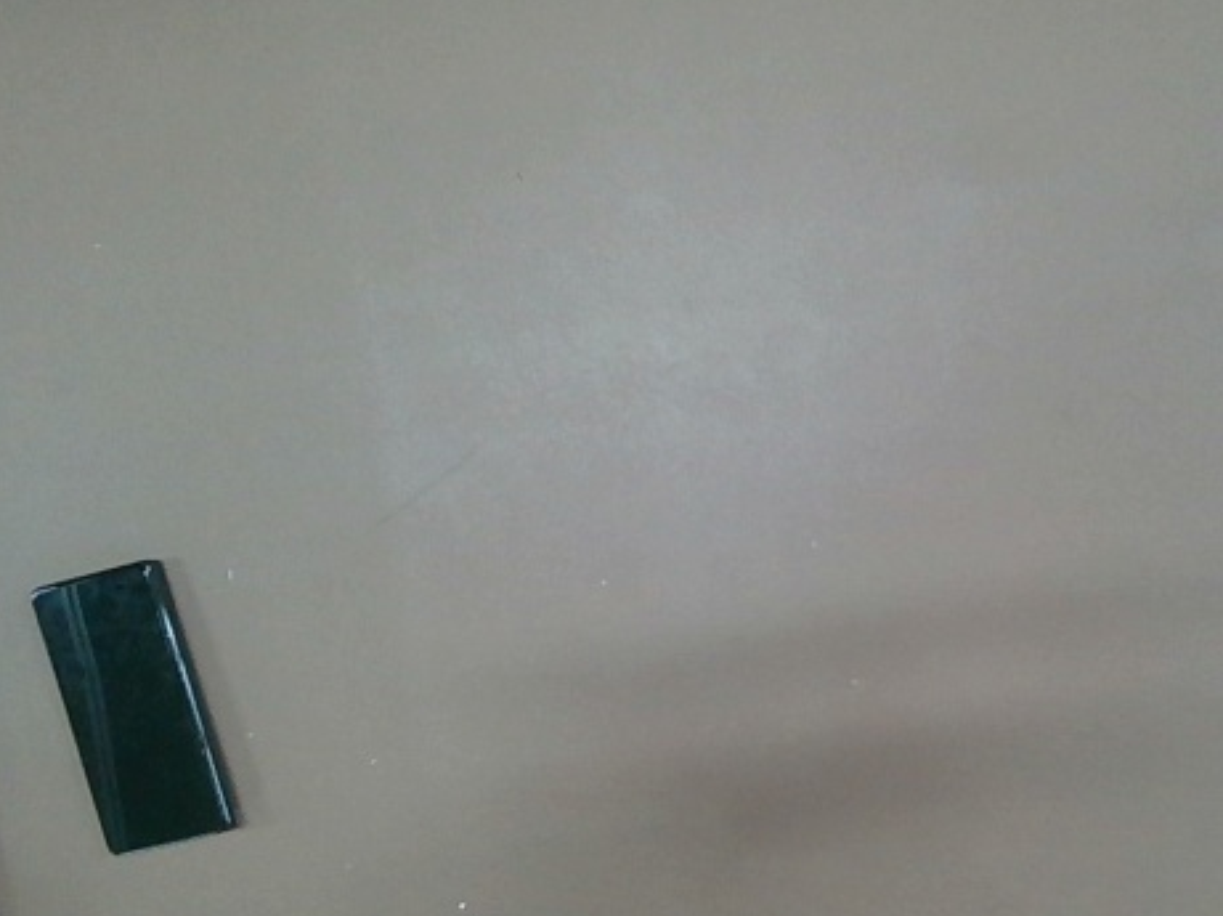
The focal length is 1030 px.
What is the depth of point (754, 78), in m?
0.537
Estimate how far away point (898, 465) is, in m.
0.560
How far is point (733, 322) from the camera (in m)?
0.551
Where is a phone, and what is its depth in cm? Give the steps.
Position in the image: (136, 707)
Edge pixels: (94, 573), (177, 840)
Apparent span = sqrt((177 - 94)^2 + (840 - 573)^2) = 280 px
True span ≈ 15.7 cm
Depth = focal length * true span / apparent span = 1030 * 15.7 / 280 = 57.8 cm
